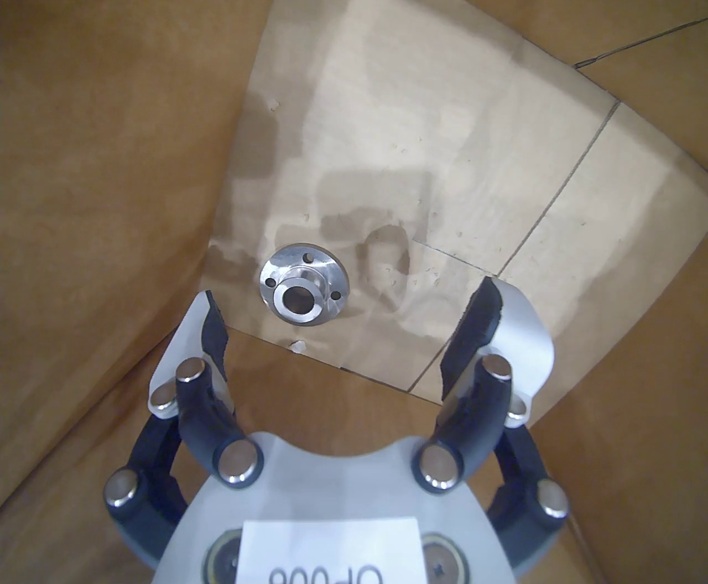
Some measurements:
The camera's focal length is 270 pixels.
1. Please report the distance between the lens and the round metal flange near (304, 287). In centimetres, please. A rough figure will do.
About 17 cm from the camera.
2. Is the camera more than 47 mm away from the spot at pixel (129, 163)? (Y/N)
Y
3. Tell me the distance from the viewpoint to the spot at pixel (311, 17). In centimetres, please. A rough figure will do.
It's 12 cm away.
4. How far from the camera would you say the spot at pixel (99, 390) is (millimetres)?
Somewhere near 110 mm.
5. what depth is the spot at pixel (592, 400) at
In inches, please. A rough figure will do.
That's 7 in.
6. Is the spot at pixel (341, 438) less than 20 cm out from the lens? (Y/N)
Y
